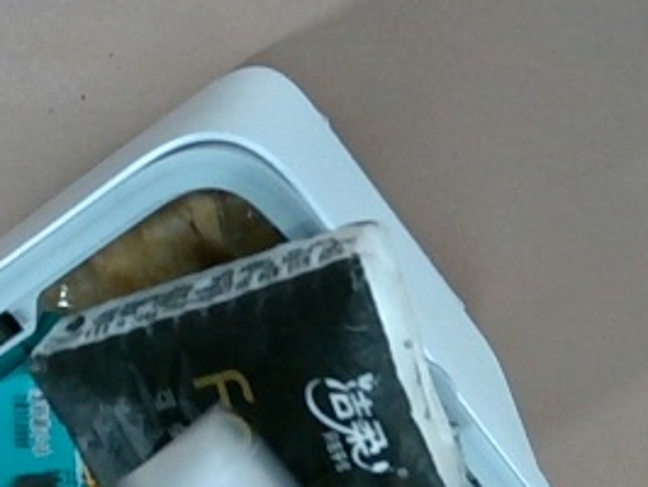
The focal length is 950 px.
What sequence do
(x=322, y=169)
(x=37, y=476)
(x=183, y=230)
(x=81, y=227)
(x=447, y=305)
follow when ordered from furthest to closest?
1. (x=447, y=305)
2. (x=322, y=169)
3. (x=183, y=230)
4. (x=81, y=227)
5. (x=37, y=476)

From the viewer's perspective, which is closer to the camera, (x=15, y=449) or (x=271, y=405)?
(x=271, y=405)

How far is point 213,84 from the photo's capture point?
0.951 feet

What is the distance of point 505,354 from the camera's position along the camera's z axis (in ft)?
1.09

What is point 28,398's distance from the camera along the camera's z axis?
212 mm

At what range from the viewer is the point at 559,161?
30.7 cm

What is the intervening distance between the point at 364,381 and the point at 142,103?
156 mm

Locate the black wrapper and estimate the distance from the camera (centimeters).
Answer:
(242, 376), 18.2 centimeters

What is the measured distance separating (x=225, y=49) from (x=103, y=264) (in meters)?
0.11

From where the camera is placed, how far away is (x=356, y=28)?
29.2cm

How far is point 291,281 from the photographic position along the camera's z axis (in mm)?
174

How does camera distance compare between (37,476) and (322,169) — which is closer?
(37,476)

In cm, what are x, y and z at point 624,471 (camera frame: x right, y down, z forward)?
(10.6, 8.0, 34.7)

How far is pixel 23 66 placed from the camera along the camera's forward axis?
29.8cm

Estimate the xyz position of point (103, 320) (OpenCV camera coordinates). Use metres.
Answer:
(-0.044, 0.015, 0.187)

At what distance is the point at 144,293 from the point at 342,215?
46mm

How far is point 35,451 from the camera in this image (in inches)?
8.55
